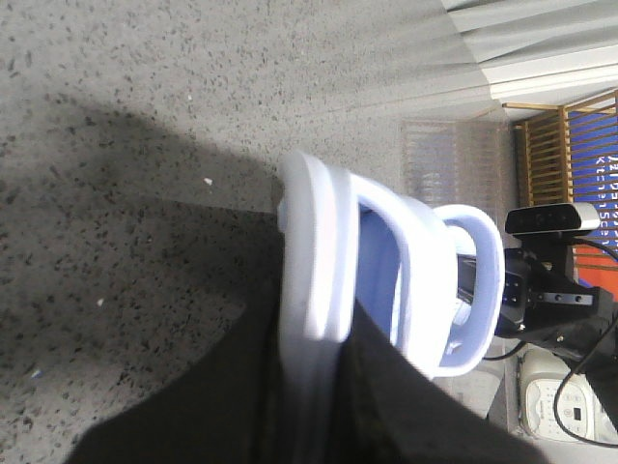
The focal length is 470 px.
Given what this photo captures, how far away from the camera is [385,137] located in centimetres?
43.0

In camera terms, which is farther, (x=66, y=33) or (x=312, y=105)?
(x=312, y=105)

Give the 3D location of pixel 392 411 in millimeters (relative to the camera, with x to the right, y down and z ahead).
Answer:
(12, 28, 67)

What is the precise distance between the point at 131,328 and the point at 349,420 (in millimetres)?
121

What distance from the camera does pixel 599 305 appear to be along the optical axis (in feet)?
1.128

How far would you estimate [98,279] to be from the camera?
16.1cm

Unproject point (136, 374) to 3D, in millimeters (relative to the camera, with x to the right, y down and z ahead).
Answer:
(-63, 60, 173)

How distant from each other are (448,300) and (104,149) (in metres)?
0.131

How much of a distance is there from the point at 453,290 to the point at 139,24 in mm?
154

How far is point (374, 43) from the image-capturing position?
41.3 cm

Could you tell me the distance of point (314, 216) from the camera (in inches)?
4.14

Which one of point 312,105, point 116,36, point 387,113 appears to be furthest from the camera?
point 387,113

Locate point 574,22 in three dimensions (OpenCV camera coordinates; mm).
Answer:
(412, -292, 743)

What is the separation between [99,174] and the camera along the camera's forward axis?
163 mm

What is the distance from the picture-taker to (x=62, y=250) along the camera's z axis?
150 millimetres

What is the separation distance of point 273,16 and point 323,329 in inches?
8.60

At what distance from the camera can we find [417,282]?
15.6 centimetres

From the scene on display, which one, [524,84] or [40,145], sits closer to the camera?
[40,145]

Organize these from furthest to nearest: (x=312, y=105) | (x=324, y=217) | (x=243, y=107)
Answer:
1. (x=312, y=105)
2. (x=243, y=107)
3. (x=324, y=217)

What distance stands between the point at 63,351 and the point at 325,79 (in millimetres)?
237

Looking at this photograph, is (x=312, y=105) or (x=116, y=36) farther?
(x=312, y=105)

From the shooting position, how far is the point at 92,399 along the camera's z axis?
6.20 inches

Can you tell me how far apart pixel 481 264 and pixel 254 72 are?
0.601 feet
